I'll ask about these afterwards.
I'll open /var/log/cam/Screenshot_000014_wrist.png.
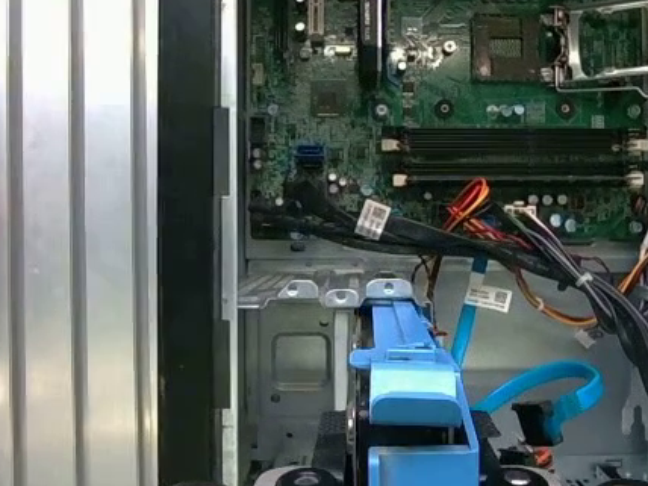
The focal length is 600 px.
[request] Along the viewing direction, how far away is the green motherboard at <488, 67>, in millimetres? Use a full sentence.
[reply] Measured from the camera, the green motherboard at <488, 67> is 359mm away.
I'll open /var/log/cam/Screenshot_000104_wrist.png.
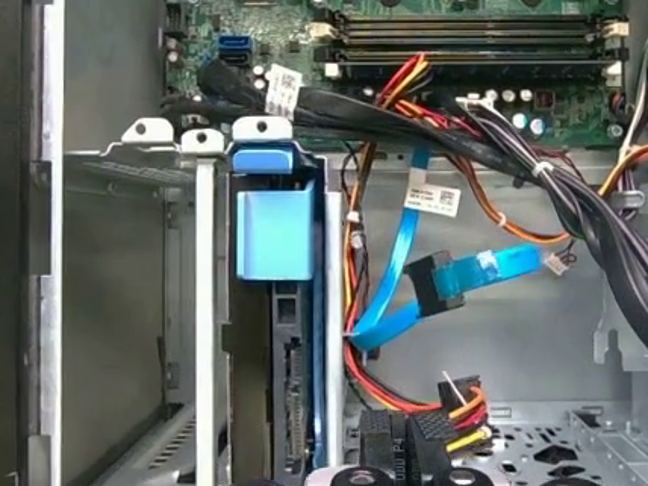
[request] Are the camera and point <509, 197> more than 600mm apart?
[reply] No.
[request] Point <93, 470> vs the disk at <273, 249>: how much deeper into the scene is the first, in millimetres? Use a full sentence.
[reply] The range offset of point <93, 470> beyond the disk at <273, 249> is 53mm.
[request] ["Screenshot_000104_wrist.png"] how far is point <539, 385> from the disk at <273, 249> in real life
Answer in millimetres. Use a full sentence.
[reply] The actual distance between the disk at <273, 249> and point <539, 385> is close to 216mm.
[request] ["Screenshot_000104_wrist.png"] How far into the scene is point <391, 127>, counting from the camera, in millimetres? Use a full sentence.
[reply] Along the camera's viewing axis, point <391, 127> is 247mm out.
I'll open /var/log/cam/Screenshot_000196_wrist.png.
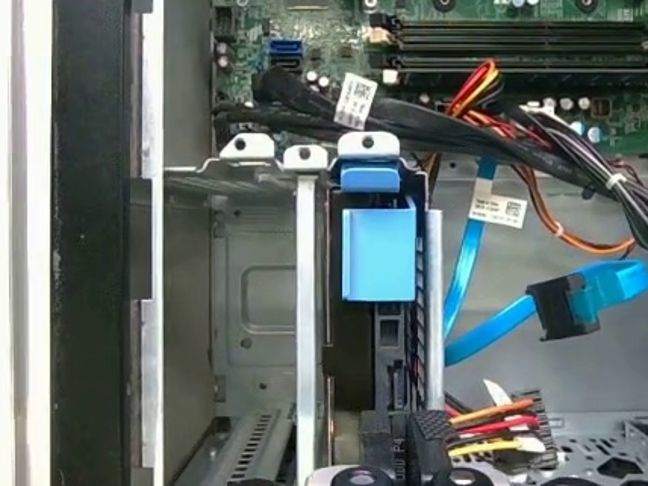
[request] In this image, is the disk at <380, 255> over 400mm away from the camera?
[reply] No.
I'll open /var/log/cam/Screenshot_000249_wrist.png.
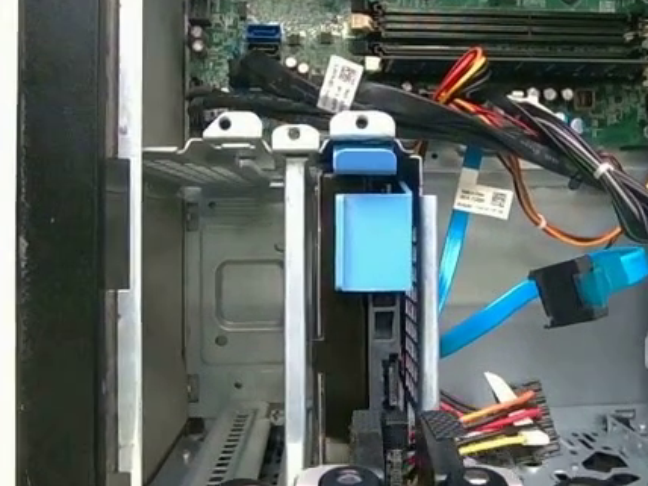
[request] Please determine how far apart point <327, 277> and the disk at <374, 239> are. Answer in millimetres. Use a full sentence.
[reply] distance from point <327, 277> to the disk at <374, 239> is roughly 17mm
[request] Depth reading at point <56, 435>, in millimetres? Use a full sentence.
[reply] The photo places point <56, 435> at a depth of 146mm.
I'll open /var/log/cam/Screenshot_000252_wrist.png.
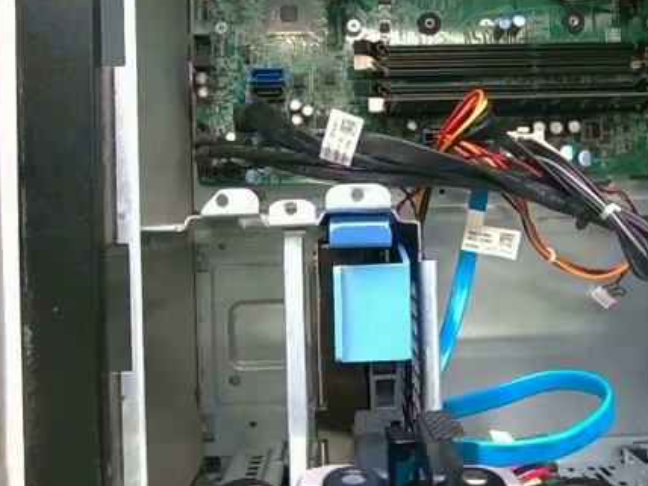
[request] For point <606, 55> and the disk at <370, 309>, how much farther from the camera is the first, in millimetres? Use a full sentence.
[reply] The additional distance from the camera to point <606, 55>, beyond the disk at <370, 309>, is 126mm.
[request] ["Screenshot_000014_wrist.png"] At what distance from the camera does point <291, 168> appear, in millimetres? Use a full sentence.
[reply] Measured from the camera, point <291, 168> is 366mm away.
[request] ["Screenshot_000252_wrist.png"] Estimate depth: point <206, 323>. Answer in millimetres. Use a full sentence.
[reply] The range from the camera to point <206, 323> is 320mm.
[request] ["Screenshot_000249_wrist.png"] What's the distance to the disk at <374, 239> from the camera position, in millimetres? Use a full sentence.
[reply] The camera is separated from the disk at <374, 239> by 161mm.
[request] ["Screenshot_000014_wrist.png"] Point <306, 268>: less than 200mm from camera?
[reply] No.
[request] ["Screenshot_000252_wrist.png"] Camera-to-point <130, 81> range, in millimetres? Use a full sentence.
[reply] Seen from the camera, point <130, 81> lies at a depth of 153mm.
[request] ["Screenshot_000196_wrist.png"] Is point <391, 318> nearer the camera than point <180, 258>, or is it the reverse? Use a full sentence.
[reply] In the comparison between point <391, 318> and point <180, 258>, the closer to the camera is point <391, 318>.
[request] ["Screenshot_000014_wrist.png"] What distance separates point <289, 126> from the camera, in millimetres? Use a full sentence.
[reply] The range from the camera to point <289, 126> is 366mm.
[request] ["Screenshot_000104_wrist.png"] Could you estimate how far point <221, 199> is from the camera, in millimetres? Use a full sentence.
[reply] The z-distance from the camera to point <221, 199> is 188mm.
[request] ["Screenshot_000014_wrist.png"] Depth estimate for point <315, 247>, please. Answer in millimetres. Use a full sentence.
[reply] Point <315, 247> lies at roughly 381mm from the camera.
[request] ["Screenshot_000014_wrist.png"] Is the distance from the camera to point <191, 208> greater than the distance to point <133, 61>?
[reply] No.
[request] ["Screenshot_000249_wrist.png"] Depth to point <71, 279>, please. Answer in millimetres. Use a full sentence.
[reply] Along the camera's viewing axis, point <71, 279> is 145mm out.
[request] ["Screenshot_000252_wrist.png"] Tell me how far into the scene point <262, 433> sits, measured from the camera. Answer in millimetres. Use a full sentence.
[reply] Along the camera's viewing axis, point <262, 433> is 320mm out.
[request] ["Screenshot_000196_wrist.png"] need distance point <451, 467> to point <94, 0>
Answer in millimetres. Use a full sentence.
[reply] Measured in 3D, the distance from point <451, 467> to point <94, 0> is 143mm.
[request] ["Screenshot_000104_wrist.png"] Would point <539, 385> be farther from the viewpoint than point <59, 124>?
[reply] Yes.
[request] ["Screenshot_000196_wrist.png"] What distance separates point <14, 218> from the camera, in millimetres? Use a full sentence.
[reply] Measured from the camera, point <14, 218> is 339mm away.
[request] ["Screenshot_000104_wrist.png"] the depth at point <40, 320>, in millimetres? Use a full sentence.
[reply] Point <40, 320> has a depth from the camera of 174mm.
